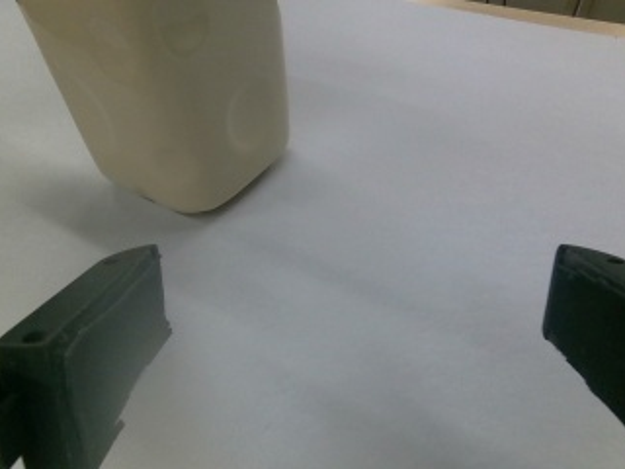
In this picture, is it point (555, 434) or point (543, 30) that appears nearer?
point (555, 434)

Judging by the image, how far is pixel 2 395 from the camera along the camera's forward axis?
0.063 metres

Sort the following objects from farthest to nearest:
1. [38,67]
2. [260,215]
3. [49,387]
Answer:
[38,67] > [260,215] > [49,387]

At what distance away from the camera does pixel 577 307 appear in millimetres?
74

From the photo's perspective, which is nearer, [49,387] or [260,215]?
[49,387]

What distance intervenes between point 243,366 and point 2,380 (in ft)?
0.290

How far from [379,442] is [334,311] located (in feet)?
0.159

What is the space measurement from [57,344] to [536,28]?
16.25 inches

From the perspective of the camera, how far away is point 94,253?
187 mm

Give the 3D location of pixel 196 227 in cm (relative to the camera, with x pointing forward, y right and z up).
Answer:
(19.5, -5.3, 0.3)

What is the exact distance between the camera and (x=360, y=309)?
0.523 feet

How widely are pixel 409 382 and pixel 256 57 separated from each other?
0.453 feet

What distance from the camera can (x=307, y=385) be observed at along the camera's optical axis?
5.47 inches

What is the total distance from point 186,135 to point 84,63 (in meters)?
0.044

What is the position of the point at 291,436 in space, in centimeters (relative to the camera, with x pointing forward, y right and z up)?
(12.8, -0.6, -6.1)

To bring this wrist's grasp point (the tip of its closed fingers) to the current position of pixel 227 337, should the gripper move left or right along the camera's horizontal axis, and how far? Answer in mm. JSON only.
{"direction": "left", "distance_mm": 40}

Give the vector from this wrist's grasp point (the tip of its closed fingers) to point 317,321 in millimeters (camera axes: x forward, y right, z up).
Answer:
(44, -8, -24)

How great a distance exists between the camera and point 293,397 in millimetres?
137

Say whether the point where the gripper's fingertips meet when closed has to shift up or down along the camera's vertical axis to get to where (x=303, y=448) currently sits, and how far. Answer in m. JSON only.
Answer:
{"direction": "down", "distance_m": 0.055}

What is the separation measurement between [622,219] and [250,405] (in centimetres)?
17.7

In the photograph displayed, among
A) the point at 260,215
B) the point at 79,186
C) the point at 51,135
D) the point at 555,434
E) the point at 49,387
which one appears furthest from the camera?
the point at 51,135

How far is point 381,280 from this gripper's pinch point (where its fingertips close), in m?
0.060

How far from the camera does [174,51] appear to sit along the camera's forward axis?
14.2 centimetres

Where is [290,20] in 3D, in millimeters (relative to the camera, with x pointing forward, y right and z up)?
(387, -21, 196)

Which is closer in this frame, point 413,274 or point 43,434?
point 43,434

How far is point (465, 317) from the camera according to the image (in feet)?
0.508

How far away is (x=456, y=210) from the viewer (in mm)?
197
